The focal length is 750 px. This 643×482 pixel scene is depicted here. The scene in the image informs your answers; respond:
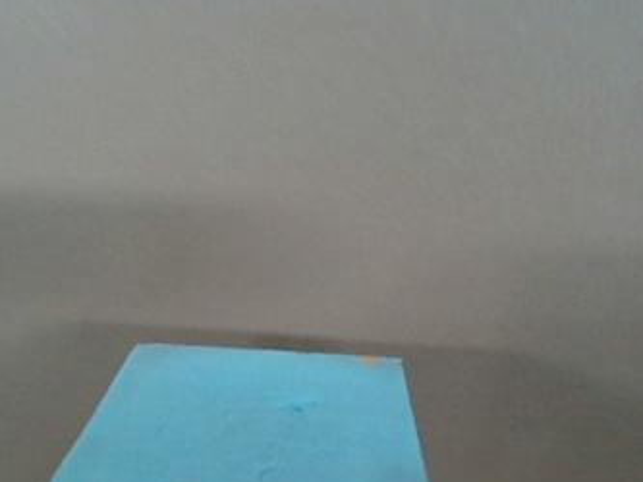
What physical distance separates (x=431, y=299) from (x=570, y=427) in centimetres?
5.8

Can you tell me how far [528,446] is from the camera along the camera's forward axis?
0.723 feet

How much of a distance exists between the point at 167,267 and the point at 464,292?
8.4 centimetres

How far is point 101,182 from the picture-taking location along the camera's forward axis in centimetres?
20.9

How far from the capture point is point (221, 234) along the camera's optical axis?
0.211 m

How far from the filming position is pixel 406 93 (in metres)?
0.201

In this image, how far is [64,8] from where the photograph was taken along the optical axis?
20.0 centimetres

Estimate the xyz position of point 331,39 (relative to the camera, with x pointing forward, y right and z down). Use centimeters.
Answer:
(19.9, 0.2, -5.1)

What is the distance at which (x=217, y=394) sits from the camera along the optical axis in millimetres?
138

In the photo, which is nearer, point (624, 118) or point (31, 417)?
point (624, 118)

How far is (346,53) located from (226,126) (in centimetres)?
3.7

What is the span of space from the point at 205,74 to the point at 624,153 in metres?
0.112

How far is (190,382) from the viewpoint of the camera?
5.58 inches

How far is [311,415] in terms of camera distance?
0.132 m

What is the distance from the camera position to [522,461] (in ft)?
0.727

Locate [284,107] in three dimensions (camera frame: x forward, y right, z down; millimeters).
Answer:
(203, -10, -35)

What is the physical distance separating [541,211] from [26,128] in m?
0.142

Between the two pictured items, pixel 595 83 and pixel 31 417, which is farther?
pixel 31 417

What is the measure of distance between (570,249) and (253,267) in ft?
0.287

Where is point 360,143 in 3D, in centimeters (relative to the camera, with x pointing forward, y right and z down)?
(20.4, 1.0, -2.5)
